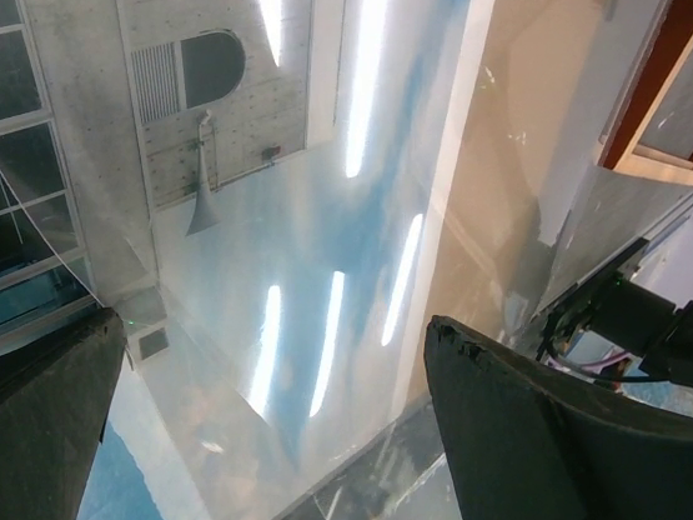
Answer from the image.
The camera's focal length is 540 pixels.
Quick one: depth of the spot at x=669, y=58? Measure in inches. 13.2 inches
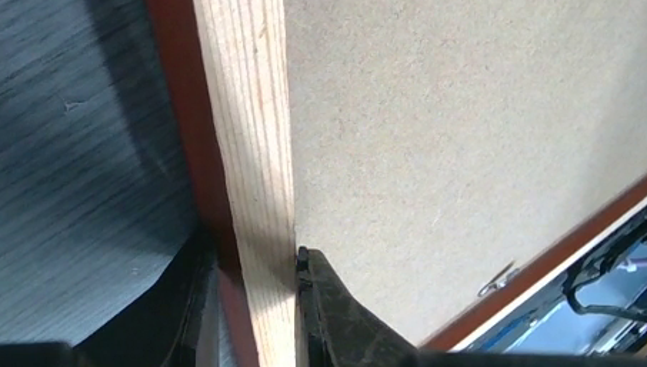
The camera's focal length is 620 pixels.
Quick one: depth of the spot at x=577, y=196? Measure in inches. 11.7 inches
